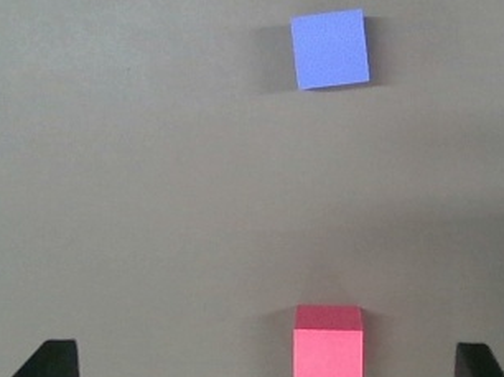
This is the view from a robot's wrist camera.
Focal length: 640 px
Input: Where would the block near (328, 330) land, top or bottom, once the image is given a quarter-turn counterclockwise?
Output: Top
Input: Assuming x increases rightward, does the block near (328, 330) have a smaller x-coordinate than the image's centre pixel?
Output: No
